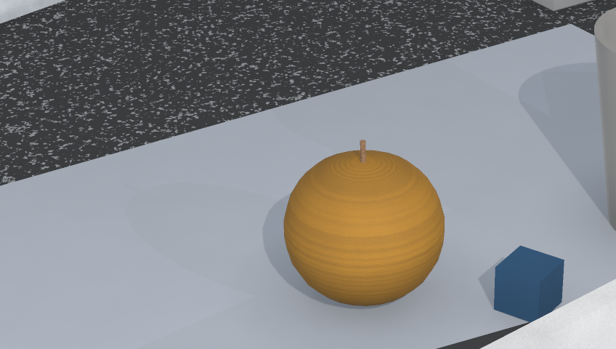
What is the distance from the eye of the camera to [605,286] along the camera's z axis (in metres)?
0.48

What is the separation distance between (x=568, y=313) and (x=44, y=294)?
31.5 cm

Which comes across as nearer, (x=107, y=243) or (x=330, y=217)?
(x=330, y=217)

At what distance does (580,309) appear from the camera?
0.47 meters

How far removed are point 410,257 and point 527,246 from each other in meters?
0.10

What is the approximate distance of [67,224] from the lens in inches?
30.34

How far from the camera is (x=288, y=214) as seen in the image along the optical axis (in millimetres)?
682

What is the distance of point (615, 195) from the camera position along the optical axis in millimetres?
737

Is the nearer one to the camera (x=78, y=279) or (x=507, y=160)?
(x=78, y=279)

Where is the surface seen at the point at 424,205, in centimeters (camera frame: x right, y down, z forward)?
(5.1, 1.3, 67.0)

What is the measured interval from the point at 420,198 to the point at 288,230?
0.197 ft

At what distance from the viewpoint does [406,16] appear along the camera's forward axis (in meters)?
3.34

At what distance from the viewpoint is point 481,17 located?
3.32m

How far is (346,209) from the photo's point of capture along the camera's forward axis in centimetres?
66.0

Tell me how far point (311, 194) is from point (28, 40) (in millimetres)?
2693

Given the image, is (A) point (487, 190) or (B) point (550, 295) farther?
(A) point (487, 190)

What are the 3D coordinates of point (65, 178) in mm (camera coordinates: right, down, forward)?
(-129, 2, 814)
